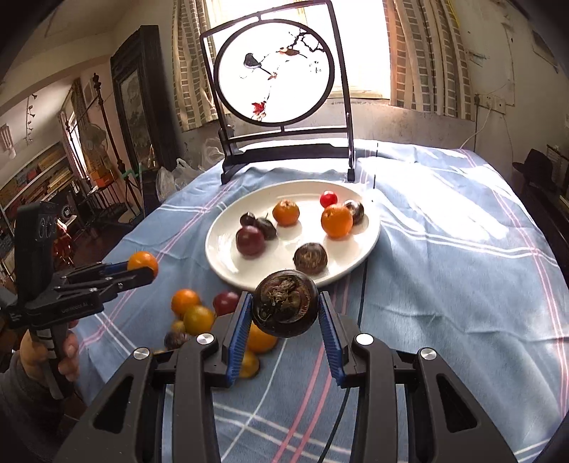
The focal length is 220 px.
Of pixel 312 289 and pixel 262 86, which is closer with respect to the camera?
pixel 312 289

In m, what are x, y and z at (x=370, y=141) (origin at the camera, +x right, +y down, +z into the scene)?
(0.285, -0.340, 0.645)

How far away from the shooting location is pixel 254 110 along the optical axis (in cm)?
48.8

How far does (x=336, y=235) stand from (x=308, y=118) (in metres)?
1.08

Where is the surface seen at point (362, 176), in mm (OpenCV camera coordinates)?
(178, -153, 470)

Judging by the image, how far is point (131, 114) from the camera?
1235 millimetres

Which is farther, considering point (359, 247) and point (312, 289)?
point (359, 247)

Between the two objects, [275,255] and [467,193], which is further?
[467,193]

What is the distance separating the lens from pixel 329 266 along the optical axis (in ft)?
0.87

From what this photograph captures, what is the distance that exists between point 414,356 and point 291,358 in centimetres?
15.0

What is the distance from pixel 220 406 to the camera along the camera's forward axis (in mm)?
159

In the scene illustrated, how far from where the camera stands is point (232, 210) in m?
0.38

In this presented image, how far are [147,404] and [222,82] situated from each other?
624 millimetres

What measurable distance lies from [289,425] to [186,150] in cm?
178.5

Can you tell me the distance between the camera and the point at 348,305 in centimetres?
22.5

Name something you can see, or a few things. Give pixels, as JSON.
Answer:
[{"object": "thin black cable", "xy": [362, 294]}, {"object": "dark brown water chestnut", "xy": [285, 308]}]

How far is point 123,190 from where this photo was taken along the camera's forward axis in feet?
6.40

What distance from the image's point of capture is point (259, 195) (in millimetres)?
409
